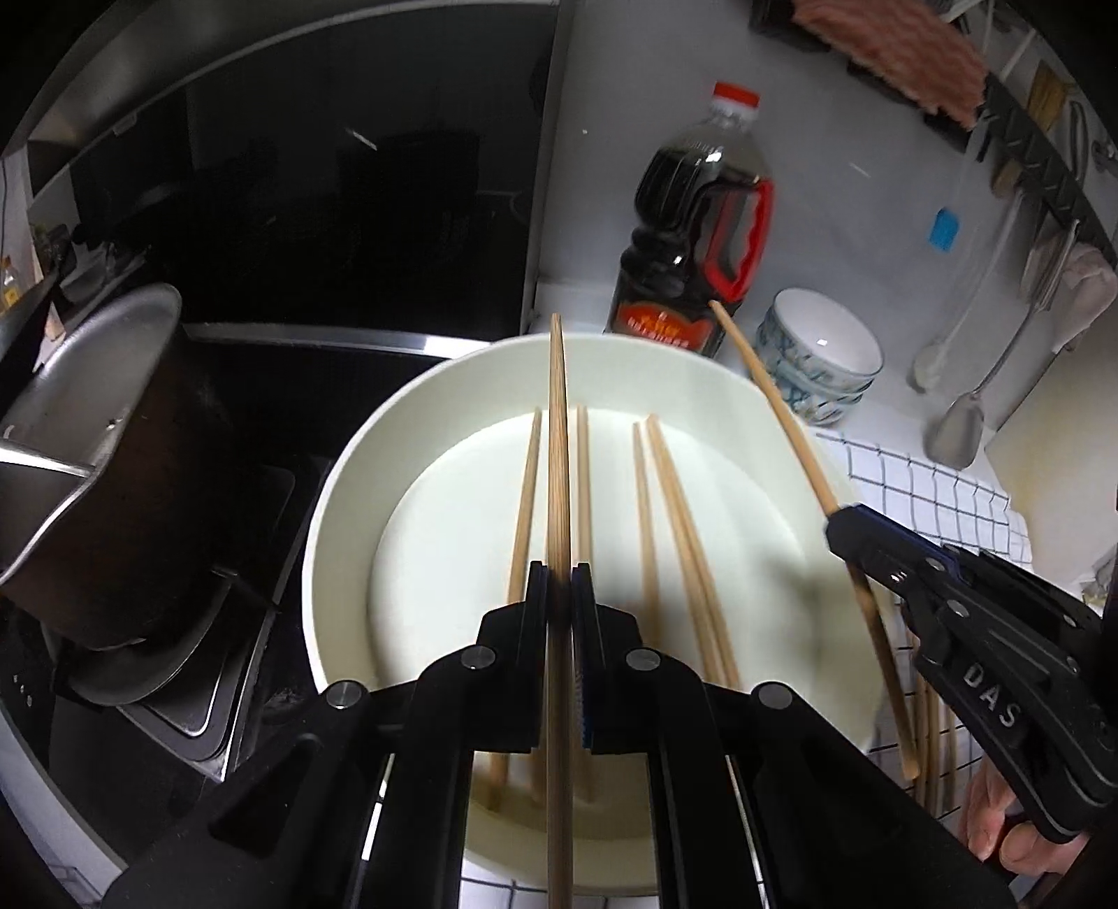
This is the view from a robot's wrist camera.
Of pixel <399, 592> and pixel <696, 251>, pixel <399, 592> is lower.
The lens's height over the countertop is 205 mm.
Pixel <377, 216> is 95 mm above the countertop.
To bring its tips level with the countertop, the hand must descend 82 mm.
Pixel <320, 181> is 128 mm above the countertop.
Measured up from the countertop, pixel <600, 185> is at 114 mm.
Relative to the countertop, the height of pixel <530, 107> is 185 mm.
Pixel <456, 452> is 0 mm above the countertop.
